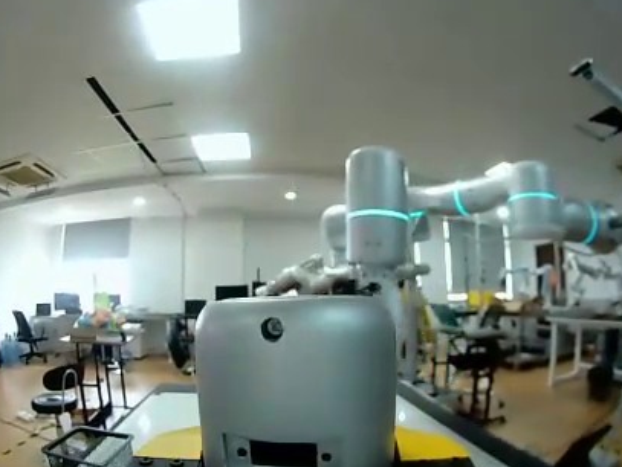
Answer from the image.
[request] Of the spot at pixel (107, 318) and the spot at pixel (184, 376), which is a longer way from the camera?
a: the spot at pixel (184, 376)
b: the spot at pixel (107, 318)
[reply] a
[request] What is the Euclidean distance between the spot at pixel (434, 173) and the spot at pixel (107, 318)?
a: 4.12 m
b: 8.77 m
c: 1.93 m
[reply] a
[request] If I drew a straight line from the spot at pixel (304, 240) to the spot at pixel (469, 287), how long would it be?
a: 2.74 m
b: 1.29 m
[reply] a
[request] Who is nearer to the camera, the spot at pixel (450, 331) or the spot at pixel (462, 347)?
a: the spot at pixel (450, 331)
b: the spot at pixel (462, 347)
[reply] a
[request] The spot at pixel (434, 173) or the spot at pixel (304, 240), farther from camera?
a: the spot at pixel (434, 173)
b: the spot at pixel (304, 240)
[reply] b
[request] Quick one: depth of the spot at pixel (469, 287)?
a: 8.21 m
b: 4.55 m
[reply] b
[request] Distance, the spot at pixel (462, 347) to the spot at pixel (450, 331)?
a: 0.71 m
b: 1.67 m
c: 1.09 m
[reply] a
